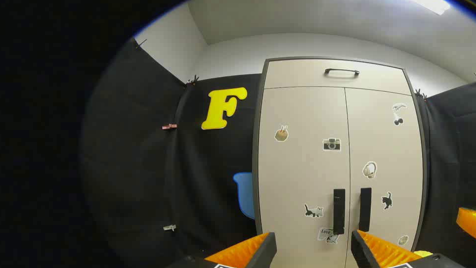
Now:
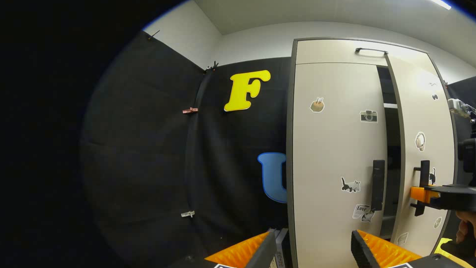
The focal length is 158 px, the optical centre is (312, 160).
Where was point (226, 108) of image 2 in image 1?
[203, 126]
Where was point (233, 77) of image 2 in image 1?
[211, 94]
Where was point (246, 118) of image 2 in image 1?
[222, 137]
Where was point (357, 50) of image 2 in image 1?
[327, 71]
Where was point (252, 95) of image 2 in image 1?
[228, 114]
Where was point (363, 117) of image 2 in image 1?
[326, 145]
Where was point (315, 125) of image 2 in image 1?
[278, 154]
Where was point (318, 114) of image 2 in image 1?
[281, 143]
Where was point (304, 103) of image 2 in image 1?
[269, 131]
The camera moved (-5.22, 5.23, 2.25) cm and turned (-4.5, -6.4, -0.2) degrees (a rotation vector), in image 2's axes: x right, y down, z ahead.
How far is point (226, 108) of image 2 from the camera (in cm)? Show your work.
Same point in image 1: (203, 126)
Lens distortion: too large to triangulate
Depth by eye ≈ 82.0 cm
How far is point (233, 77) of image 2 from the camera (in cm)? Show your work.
Same point in image 1: (211, 94)
Lens distortion: too large to triangulate
Depth by eye ≈ 82.5 cm
